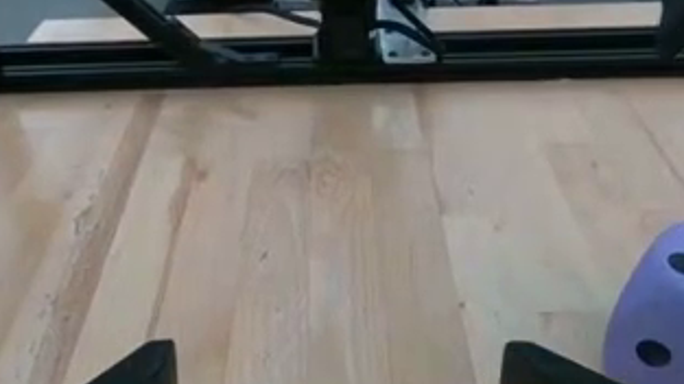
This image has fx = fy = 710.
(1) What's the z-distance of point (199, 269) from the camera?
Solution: 45.9cm
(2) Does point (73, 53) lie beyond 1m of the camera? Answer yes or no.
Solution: No
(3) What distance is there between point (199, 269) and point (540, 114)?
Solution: 33.0cm
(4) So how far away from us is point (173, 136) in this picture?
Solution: 59.9cm
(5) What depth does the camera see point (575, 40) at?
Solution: 71.1cm
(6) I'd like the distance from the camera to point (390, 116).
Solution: 62.4cm
